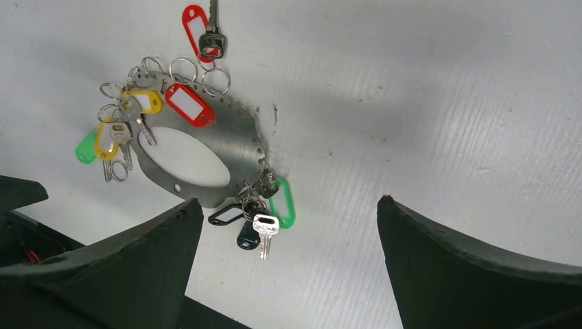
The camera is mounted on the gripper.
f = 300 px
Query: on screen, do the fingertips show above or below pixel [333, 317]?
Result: above
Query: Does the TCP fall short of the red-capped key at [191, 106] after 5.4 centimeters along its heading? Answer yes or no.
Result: yes
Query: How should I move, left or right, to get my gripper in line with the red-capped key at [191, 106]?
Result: left
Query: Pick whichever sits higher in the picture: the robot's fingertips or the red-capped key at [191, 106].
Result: the red-capped key at [191, 106]
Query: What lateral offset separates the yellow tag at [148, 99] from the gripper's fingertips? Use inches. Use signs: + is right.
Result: -5.3
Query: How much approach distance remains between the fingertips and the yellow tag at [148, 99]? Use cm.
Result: 14.7
